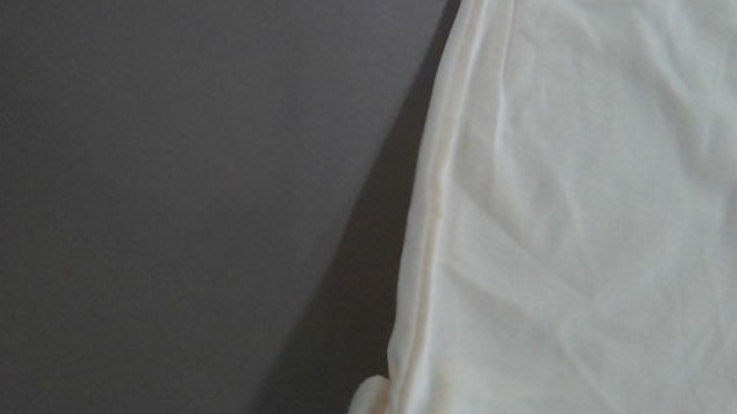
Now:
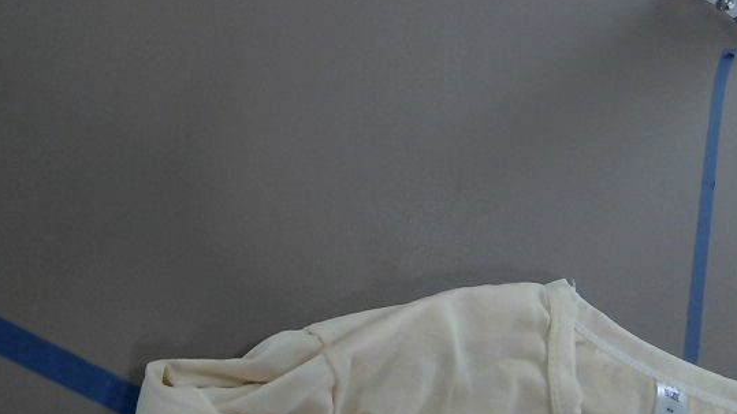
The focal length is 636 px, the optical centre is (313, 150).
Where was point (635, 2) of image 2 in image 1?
out of view
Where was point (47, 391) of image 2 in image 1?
out of view
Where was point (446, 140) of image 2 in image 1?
out of view
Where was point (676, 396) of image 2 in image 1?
out of view
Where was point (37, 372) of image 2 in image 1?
out of view
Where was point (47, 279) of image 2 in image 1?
out of view
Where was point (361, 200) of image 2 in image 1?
out of view
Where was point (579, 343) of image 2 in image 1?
out of view
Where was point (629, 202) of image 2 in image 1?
out of view
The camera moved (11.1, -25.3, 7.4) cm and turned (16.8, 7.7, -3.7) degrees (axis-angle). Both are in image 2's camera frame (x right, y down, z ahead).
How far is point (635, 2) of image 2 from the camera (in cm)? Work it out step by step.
In image 1: out of view, so can't triangulate
Depth by eye: about 40.5 cm
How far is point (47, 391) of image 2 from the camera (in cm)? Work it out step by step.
In image 1: out of view, so can't triangulate
Depth by eye: about 20.8 cm
